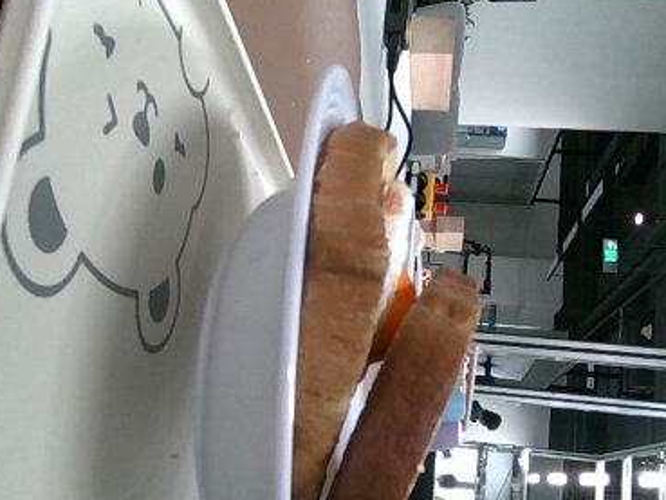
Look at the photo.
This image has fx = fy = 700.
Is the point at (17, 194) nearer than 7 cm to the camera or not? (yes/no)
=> No
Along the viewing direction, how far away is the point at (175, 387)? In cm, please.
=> About 24.0 cm
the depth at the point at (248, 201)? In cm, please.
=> About 31.6 cm
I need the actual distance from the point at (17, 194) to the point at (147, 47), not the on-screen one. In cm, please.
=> About 7.5 cm
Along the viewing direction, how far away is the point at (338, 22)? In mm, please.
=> About 510 mm
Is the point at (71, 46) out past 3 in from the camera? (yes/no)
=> Yes
